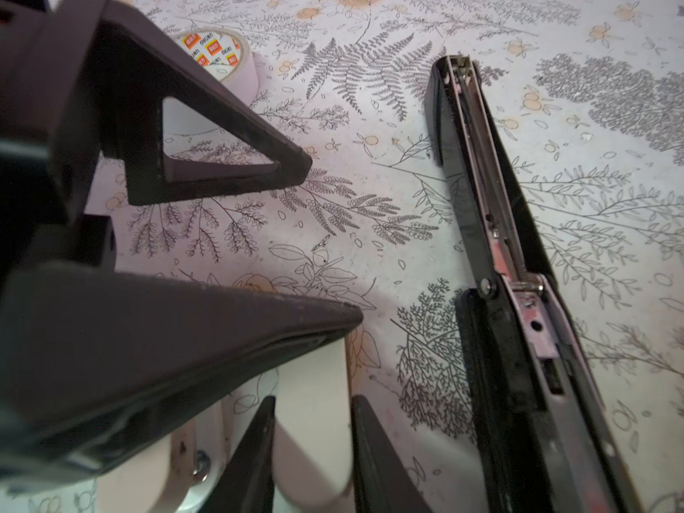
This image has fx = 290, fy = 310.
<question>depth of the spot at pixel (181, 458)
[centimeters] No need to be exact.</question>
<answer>9cm</answer>
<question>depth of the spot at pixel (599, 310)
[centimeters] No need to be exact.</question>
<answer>14cm</answer>
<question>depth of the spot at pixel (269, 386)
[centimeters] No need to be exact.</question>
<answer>13cm</answer>
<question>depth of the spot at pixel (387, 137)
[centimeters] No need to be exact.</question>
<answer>19cm</answer>
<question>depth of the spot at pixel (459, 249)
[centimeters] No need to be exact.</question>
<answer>15cm</answer>
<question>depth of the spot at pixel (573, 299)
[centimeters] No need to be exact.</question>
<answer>14cm</answer>
